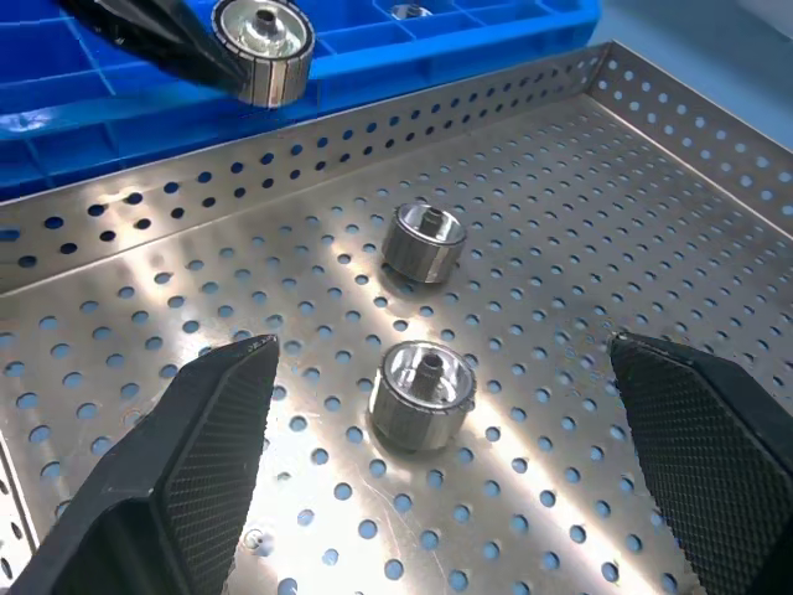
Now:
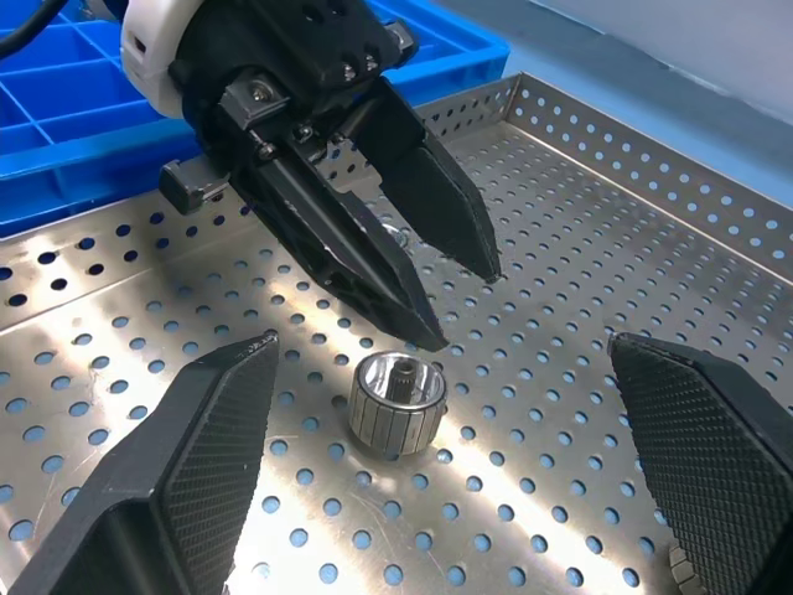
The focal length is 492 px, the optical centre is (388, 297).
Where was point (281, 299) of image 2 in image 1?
[321, 270]
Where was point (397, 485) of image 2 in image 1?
[411, 478]
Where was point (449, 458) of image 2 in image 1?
[469, 457]
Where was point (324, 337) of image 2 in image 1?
[358, 315]
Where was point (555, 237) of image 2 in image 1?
[621, 230]
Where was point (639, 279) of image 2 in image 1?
[710, 287]
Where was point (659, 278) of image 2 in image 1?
[734, 287]
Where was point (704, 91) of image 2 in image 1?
out of view
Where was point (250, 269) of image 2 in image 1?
[294, 236]
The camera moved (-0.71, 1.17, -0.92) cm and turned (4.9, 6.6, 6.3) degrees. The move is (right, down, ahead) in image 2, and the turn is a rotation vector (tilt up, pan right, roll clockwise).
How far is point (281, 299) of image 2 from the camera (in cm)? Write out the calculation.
In image 1: (321, 270)
Lens distortion: small
Without the rotation = (321, 270) rotated by (-4.9, -6.6, -6.3) degrees = (262, 323)
Shift in y = 323 − 299 = 24 px
Pixels from centre = 323 − 297 = 26 px
Depth = (focal length × move down − pixels from centre × move ahead) / shift = (492 × 1.17 − 26 × (-0.92)) / 24 = (575.64 − (-23.92)) / 24 = 599.56 / 24 = 25.0 cm
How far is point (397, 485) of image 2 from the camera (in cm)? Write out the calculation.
In image 1: (411, 478)
Lens distortion: small
Without the rotation = (411, 478) rotated by (-4.9, -6.6, -6.3) degrees = (377, 527)
Shift in y = 527 − 485 = 42 px
Pixels from centre = 527 − 297 = 230 px
Depth = (focal length × move down − pixels from centre × move ahead) / shift = (492 × 1.17 − 230 × (-0.92)) / 42 = (575.64 − (-211.6)) / 42 = 787.24 / 42 = 18.7 cm
